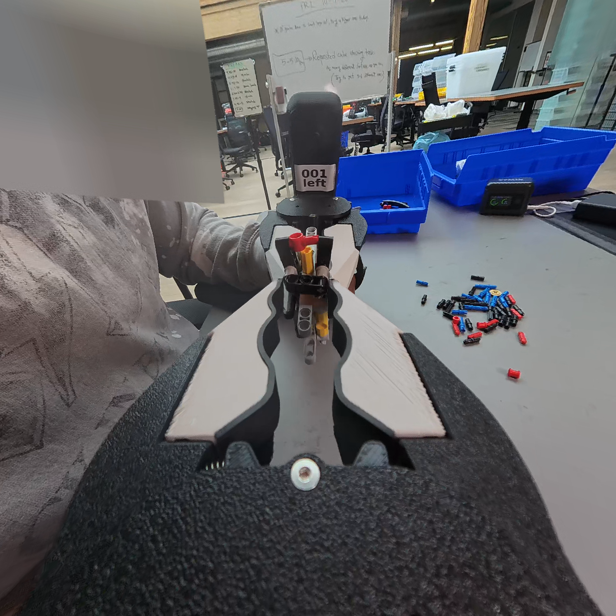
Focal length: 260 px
Tell me the distance from the viewpoint to the spot at pixel [483, 334]. A rough figure will do.
Answer: 0.28 m.
how far away is the spot at pixel [208, 359] from the camera in this shot
A rough figure will do.
Answer: 0.08 m.
how far away is the spot at pixel [560, 350] from the camera in this shot
A rough figure will do.
Answer: 0.25 m.
How far into the scene is the spot at pixel [488, 331], counting from the camera? A rough figure will do.
Answer: 0.28 m.
